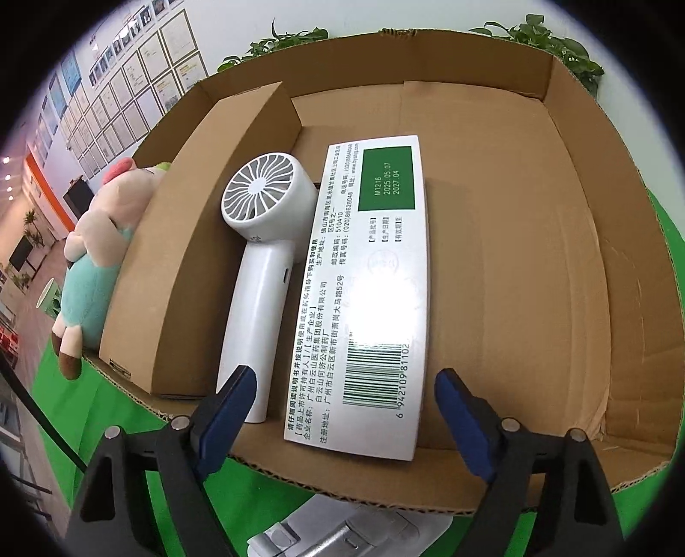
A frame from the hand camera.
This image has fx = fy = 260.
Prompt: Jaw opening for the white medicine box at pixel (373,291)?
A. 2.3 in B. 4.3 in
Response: A

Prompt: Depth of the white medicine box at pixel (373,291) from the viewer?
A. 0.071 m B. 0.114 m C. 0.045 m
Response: B

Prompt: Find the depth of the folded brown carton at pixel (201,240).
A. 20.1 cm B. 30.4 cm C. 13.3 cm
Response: C

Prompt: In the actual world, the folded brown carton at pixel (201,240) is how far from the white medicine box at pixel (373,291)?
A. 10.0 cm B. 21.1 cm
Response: A

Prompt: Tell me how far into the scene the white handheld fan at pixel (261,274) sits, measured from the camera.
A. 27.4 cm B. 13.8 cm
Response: B

